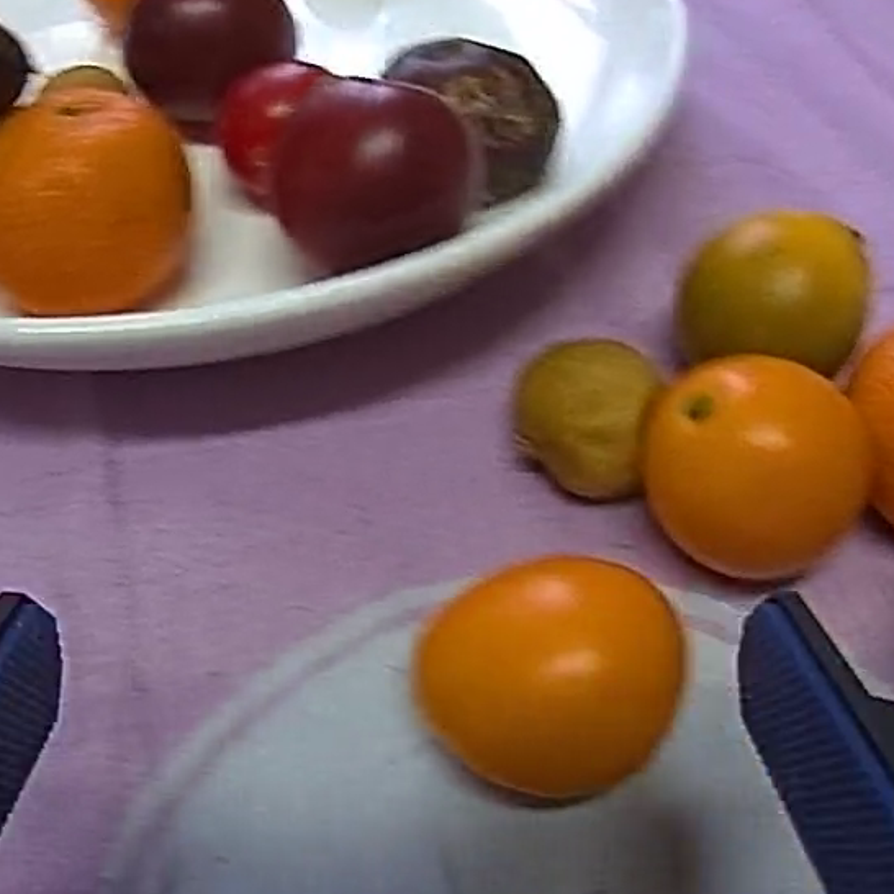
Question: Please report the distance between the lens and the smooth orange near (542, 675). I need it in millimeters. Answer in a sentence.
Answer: Measured from the camera, the smooth orange near (542, 675) is 127 millimeters away.

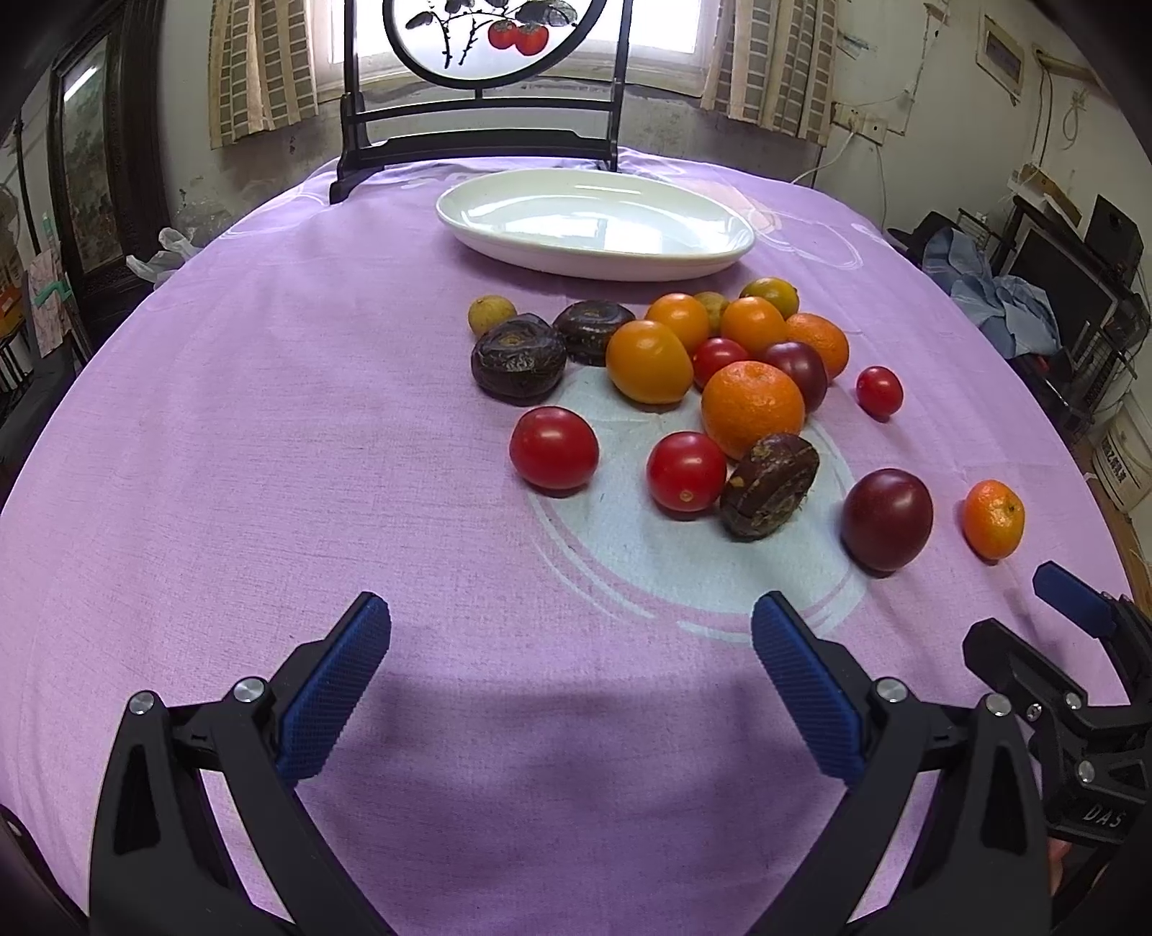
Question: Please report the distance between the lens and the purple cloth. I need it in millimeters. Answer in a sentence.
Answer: Measured from the camera, the purple cloth is 109 millimeters away.

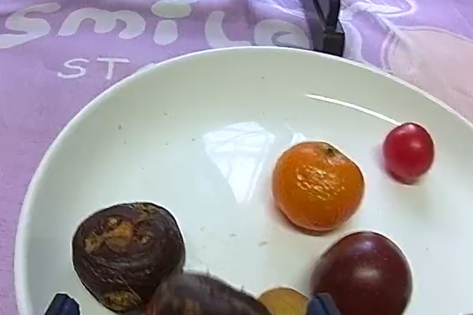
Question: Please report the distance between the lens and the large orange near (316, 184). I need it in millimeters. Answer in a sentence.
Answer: Measured from the camera, the large orange near (316, 184) is 186 millimeters away.

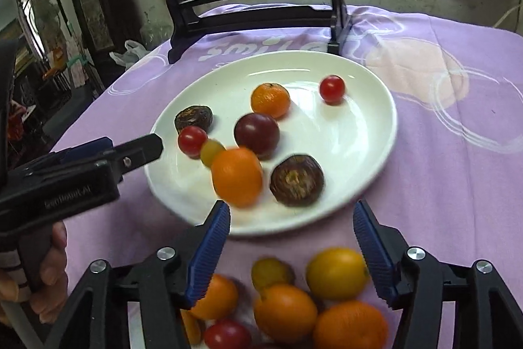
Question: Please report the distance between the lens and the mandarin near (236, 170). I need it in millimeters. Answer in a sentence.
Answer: Measured from the camera, the mandarin near (236, 170) is 178 millimeters away.

